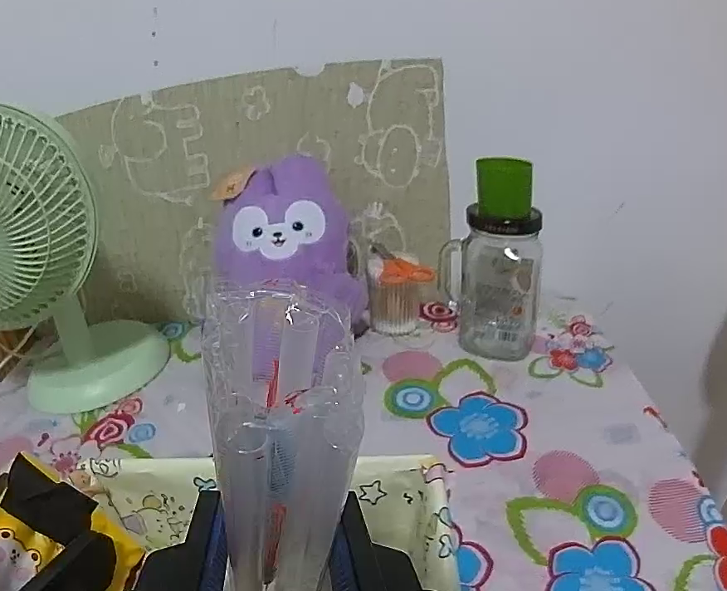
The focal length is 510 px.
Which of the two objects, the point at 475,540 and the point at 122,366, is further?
the point at 122,366

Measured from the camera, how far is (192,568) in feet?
0.25

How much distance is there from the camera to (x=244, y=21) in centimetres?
47.8

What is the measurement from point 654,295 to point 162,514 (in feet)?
2.15

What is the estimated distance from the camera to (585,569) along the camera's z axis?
0.27m

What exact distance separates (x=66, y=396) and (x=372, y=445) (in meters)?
0.31

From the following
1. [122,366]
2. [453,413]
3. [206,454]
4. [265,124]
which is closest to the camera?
[206,454]

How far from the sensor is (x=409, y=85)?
518mm

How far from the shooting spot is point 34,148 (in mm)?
322

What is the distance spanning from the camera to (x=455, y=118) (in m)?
0.54

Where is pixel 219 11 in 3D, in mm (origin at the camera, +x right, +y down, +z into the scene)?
(-136, -309, 470)

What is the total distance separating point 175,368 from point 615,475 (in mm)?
433

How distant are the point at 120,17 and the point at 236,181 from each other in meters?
0.24

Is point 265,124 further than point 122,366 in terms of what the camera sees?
Yes

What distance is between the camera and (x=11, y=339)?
0.56 meters

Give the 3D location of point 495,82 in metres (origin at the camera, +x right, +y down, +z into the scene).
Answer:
(0.151, -0.236, 0.519)

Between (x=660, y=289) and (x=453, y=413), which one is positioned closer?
(x=453, y=413)

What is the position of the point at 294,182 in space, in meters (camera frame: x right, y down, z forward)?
(-0.068, -0.117, 0.514)

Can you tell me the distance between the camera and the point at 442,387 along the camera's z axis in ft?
1.48

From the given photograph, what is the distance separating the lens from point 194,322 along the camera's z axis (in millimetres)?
617

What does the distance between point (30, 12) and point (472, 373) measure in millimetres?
627

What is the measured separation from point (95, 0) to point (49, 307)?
35.1 centimetres

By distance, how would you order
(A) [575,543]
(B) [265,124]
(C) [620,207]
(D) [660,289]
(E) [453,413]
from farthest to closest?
(D) [660,289]
(C) [620,207]
(B) [265,124]
(E) [453,413]
(A) [575,543]
